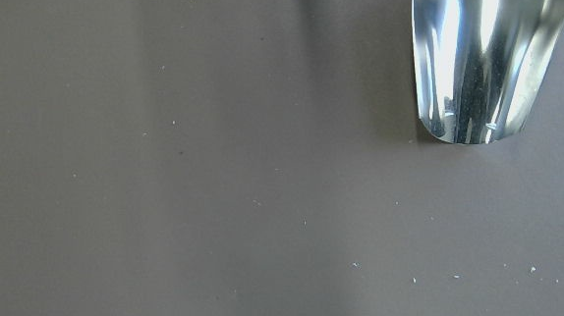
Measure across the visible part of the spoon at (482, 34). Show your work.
Real size ≈ 8.9 cm
Opposite edges: (414, 34), (558, 34)
Size in the image = 558 - 414 = 144 px
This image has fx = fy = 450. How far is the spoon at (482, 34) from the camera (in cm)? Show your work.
Depth = focal length × real size / size in the image = 450 × 8.9 / 144 = 27.8 cm
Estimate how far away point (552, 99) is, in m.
0.311
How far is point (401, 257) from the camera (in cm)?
31.9
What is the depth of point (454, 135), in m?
0.307
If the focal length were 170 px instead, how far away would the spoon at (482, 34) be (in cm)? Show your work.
Depth = focal length × real size / size in the image = 170 × 8.9 / 144 = 10.5 cm
